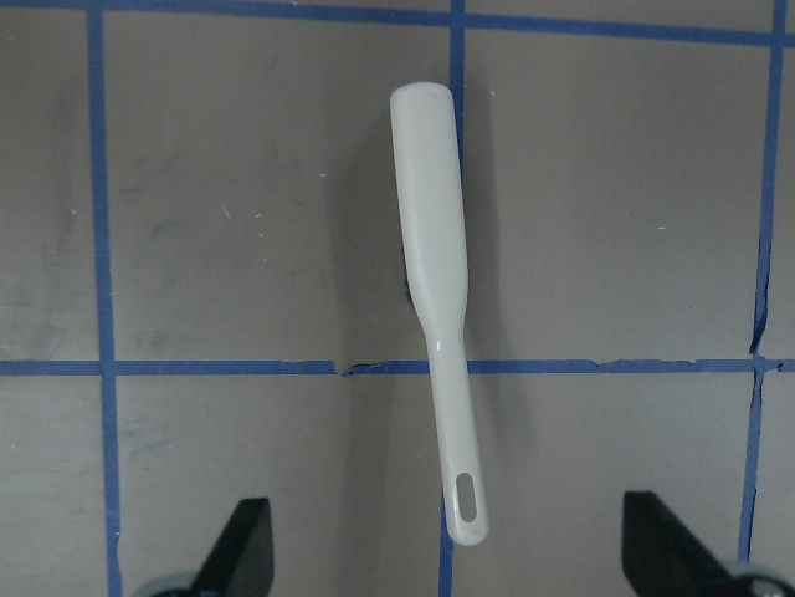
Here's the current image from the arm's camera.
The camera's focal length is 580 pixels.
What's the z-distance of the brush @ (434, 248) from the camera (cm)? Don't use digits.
thirty-five centimetres

